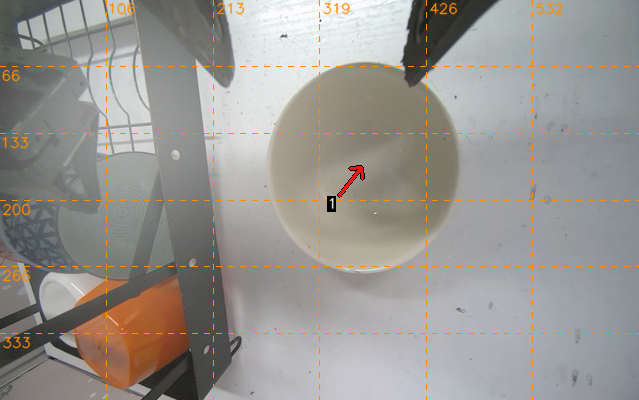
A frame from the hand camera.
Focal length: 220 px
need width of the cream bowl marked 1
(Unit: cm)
11.0cm
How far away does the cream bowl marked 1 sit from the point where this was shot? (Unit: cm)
19.4cm
